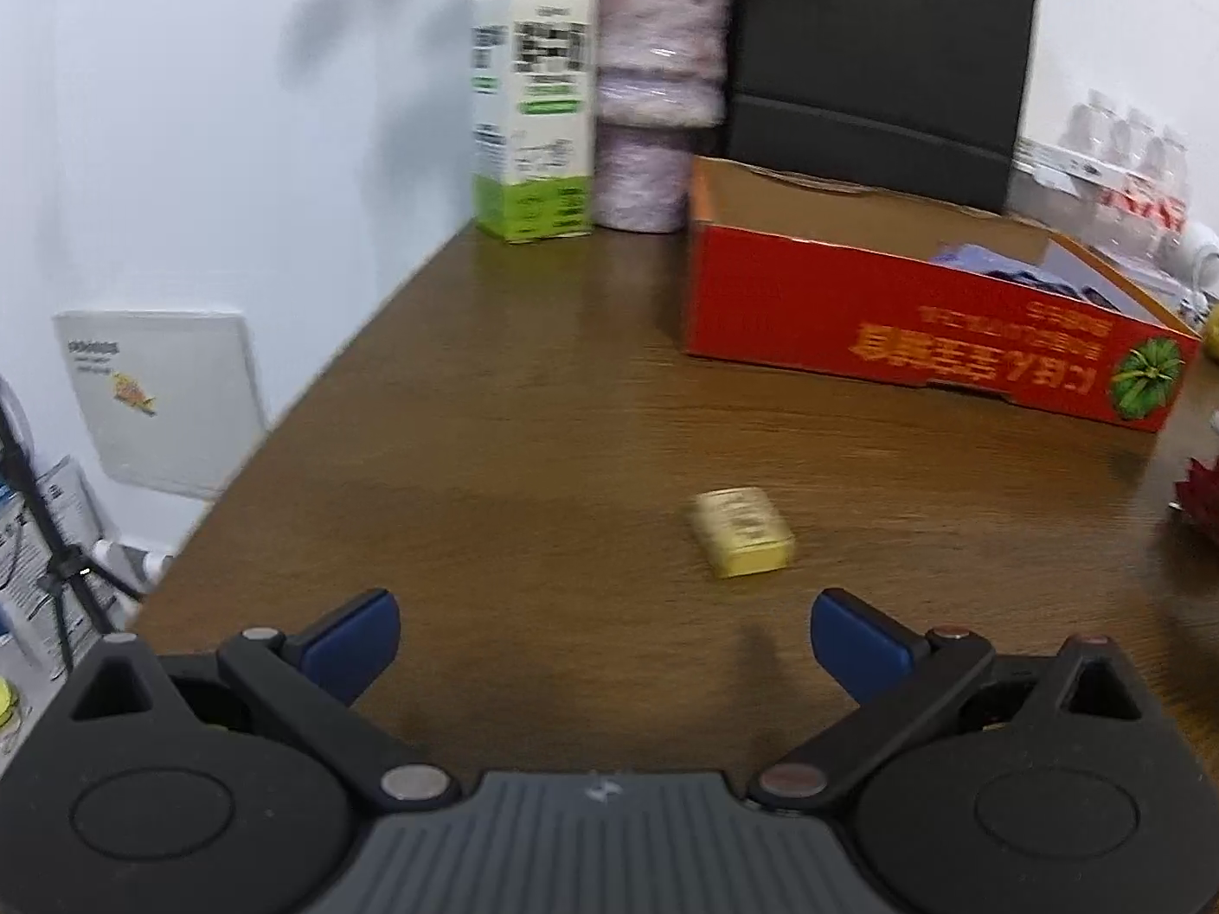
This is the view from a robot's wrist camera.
Operator: If this photo were cropped to just its right half, would most of the red cardboard box seen at 808,274 survive the crop?
Robot: yes
Operator: In an unaltered print of this photo, which half, left or right, should you tell a friend to check for the part of the red cardboard box seen at 808,274?
Robot: right
